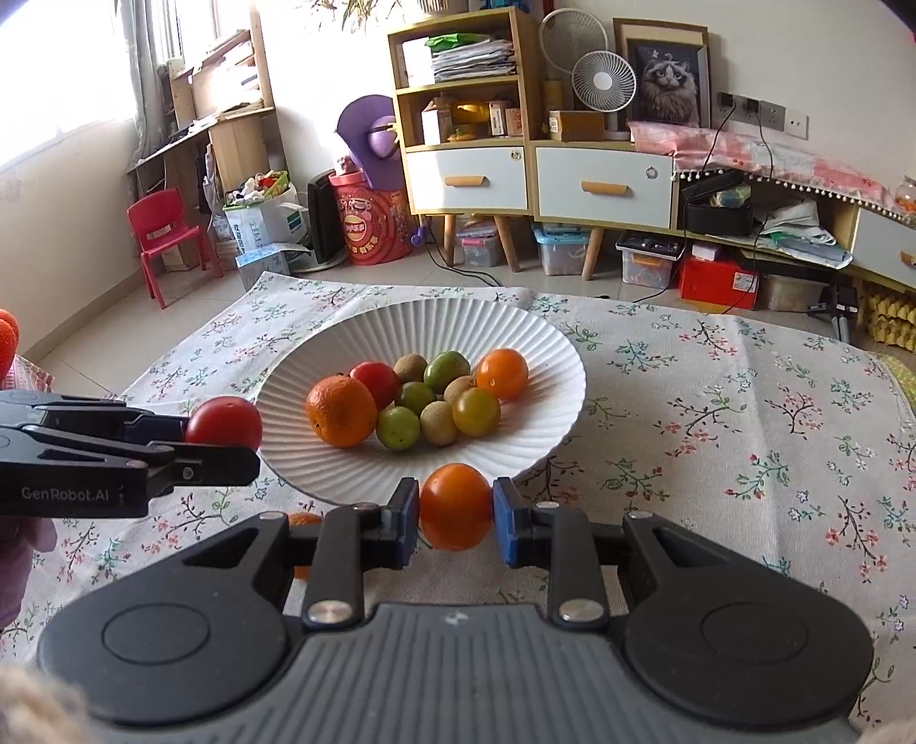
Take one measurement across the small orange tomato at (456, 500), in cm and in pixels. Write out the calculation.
Physical size ≈ 2.8 cm
Edges: (456, 463), (456, 550)
Apparent size = 550 − 463 = 87 px
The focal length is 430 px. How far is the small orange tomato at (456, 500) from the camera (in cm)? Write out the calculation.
Depth = focal length × physical size / apparent size = 430 × 2.8 / 87 = 13.8 cm
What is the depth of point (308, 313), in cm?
45.0
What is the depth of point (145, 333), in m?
1.36
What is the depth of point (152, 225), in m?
1.56
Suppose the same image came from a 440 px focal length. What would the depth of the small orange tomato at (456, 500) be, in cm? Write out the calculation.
Depth = focal length × physical size / apparent size = 440 × 2.8 / 87 = 14.2 cm
